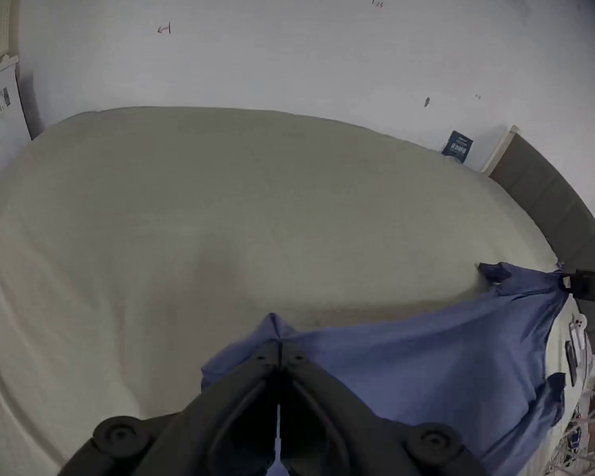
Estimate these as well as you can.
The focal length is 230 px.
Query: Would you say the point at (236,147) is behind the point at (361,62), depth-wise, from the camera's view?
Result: Nope
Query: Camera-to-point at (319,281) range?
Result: 260mm
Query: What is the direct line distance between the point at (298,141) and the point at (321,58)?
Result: 370mm
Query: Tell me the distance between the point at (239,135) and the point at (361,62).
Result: 524mm
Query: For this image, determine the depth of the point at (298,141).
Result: 515mm
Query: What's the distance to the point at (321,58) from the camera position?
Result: 592mm
